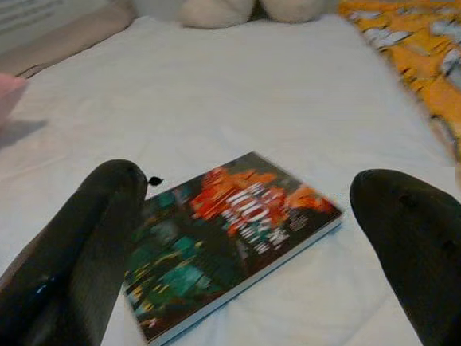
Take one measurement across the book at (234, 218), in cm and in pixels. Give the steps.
Actual size: about 20.2 cm
Edges: (125, 292), (295, 178)
Size in the image = sqrt((295 - 125)^2 + (292 - 178)^2) = 205 px
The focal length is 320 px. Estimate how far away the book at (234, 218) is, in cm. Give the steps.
Distance = focal length * actual size / size in the image = 320 * 20.2 / 205 = 31.5 cm
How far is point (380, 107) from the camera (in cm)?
51.0
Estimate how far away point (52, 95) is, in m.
0.620
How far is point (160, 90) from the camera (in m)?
0.614
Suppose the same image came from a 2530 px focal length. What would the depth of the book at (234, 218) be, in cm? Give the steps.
Distance = focal length * actual size / size in the image = 2530 * 20.2 / 205 = 249.3 cm
